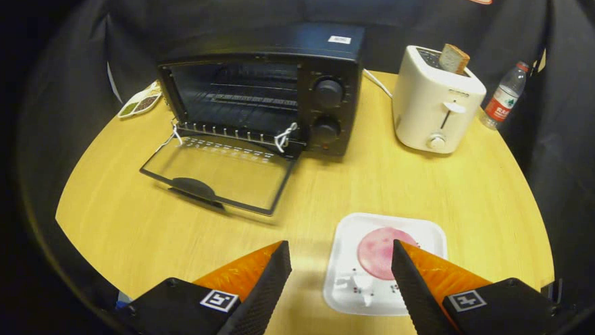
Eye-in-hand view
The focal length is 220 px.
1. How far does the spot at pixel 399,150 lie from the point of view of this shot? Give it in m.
0.376
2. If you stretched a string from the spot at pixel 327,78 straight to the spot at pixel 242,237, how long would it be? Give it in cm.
26.2
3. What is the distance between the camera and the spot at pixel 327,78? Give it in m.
0.241
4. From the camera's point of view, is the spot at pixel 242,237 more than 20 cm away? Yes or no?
Yes
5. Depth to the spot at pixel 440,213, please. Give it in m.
0.274
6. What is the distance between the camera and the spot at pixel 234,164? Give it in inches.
14.6
